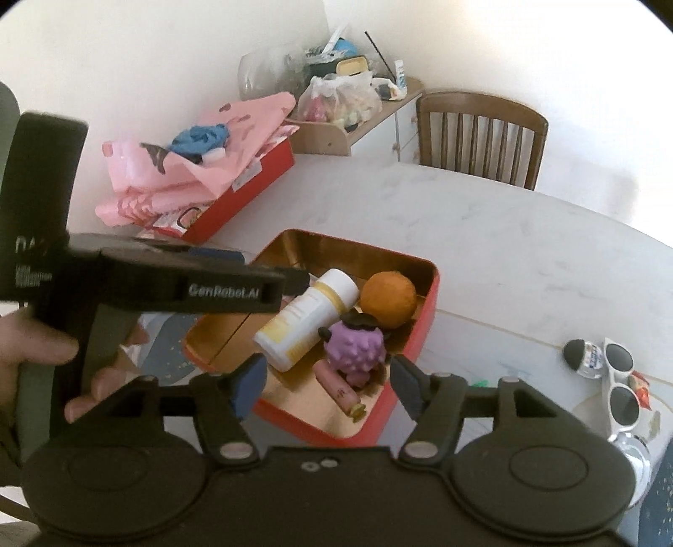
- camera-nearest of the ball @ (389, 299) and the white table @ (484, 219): ball
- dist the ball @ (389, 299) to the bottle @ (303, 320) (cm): 7.7
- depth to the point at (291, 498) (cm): 4.4
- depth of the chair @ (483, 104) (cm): 79.9
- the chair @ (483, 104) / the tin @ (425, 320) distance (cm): 92.0
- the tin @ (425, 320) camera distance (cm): 25.9
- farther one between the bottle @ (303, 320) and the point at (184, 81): point at (184, 81)
